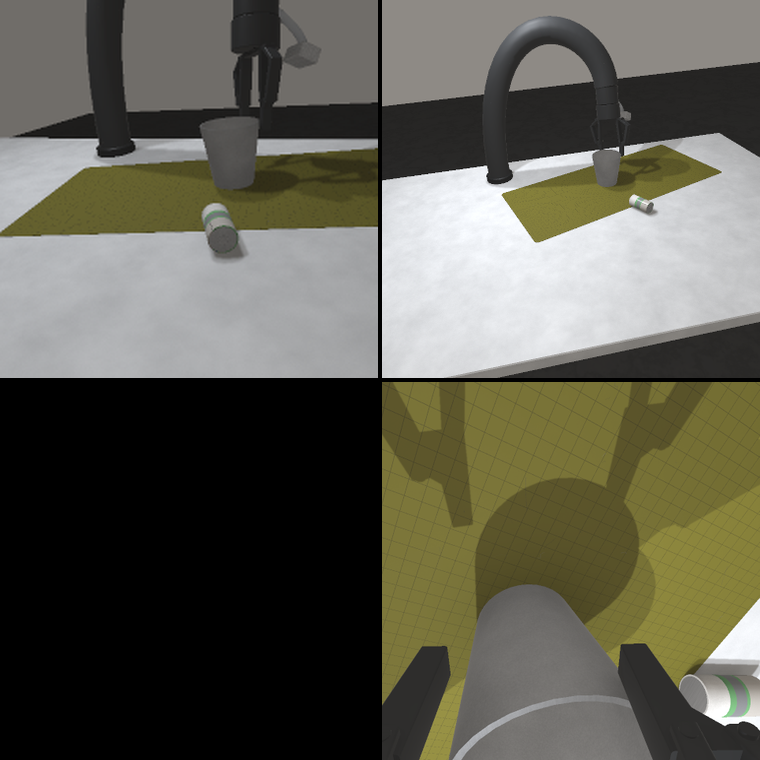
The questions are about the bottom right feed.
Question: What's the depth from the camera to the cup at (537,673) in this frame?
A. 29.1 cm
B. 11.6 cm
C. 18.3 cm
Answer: B

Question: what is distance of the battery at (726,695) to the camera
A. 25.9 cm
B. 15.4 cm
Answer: A

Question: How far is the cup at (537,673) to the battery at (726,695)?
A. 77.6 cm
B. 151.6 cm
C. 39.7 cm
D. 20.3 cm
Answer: D

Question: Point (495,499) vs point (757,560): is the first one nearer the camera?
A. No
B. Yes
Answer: B

